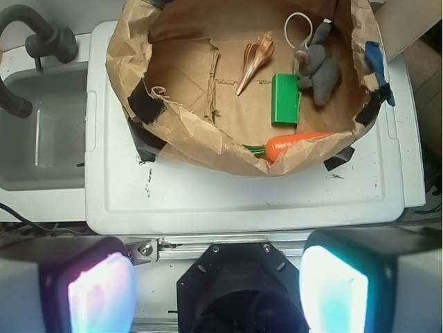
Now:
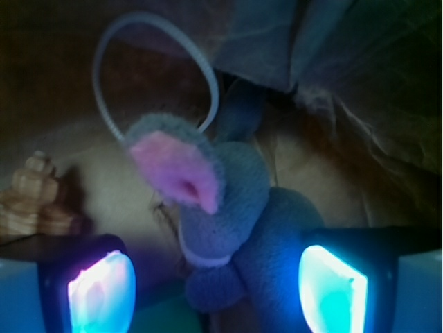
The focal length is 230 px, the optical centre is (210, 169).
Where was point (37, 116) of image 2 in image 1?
[263, 25]
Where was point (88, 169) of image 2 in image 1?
[274, 43]
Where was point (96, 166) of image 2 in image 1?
[276, 43]
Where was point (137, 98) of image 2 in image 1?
[293, 28]
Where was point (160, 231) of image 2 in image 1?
[290, 66]
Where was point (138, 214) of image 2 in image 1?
[285, 59]
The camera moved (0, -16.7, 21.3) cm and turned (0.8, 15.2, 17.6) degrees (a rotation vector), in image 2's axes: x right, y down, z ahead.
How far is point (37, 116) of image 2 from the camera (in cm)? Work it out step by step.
Match in image 1: (263, 25)
Lens distortion: too large to triangulate
Depth ≈ 8.6 cm
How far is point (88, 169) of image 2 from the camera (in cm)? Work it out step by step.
Match in image 1: (274, 43)
Lens distortion: small
With the camera's turn undone = (274, 43) rotated by (-0.8, -15.2, -17.6) degrees = (173, 45)
Shift in y = 45 − 169 = -124 px
Pixels from centre = 45 − 169 = -124 px
Depth = (focal length × move down − pixels from centre × move ahead) / shift = (230 × (-16.7) − (-124) × 21.3) / (-124) = (-3841 − (-2641.2)) / (-124) = -1199.8 / (-124) = 9.7 cm
